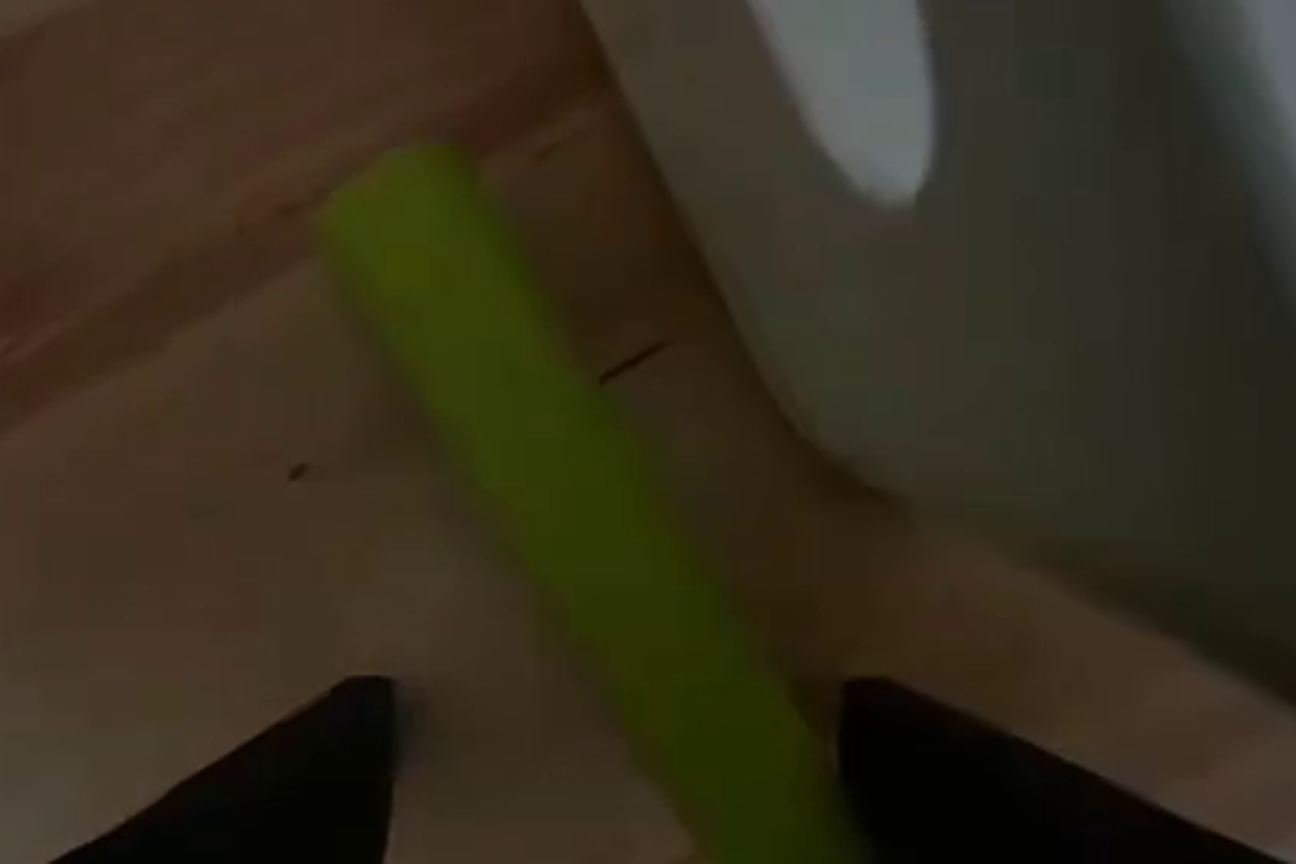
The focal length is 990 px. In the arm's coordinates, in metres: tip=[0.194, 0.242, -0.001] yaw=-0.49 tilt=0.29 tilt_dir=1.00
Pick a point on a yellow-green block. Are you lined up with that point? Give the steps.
Yellow-green block: pixel (573, 521)
Going straight down, the gripper lands at: (625, 728)
Gap right in the image ≈ -0.007 m
Gap up in the image ≈ 0.024 m
Image right, in the arm's axes = (cos(yaw), sin(yaw)) = (cos(-0.49), sin(-0.49)) = (0.882, -0.471)
Image up, in the arm's axes = (-sin(yaw), cos(yaw)) = (0.471, 0.882)
Move = gap right × image right + gap up × image up = -0.007 × (0.882, -0.471) + 0.024 × (0.471, 0.882) = (0.005, 0.024) m
Target = tip + move = (0.194, 0.242) + (0.005, 0.024) = (0.199, 0.266) m
Length of the move = √(0.005² + 0.024²) = 0.025 m
Lined up (within 0.02 m)? 0.025 ≥ 0.02, so no
